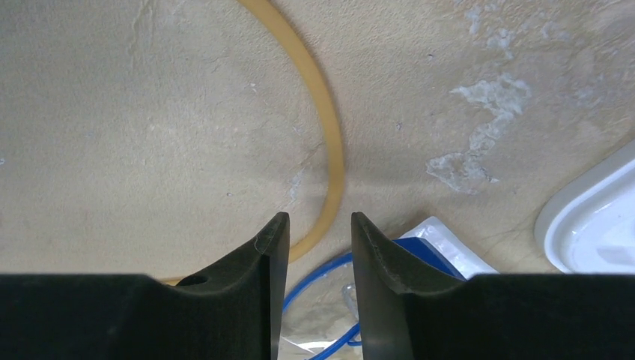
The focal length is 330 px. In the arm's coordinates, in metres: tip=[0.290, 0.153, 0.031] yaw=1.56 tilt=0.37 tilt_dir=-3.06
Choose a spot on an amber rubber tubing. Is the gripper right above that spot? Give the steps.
Amber rubber tubing: at (336, 184)
Spot straight below the gripper: (322, 193)
Offset right in the picture ≈ 0.007 m
Offset up in the picture ≈ 0.005 m
Picture right, in the arm's axes = (cos(yaw), sin(yaw)) = (cos(1.56), sin(1.56)) = (0.011, 1.000)
Picture up, in the arm's axes = (-sin(yaw), cos(yaw)) = (-1.000, 0.011)
Move = offset right × picture right + offset up × picture up = 0.007 × (0.011, 1.000) + 0.005 × (-1.000, 0.011) = (-0.005, 0.007) m
Goal = tip + move = (0.290, 0.153) + (-0.005, 0.007) = (0.285, 0.160) m
Distance to move = √((-0.005)² + 0.007²) = 0.009 m
Lined up (within 0.02 m)? 0.009 < 0.02, so yes
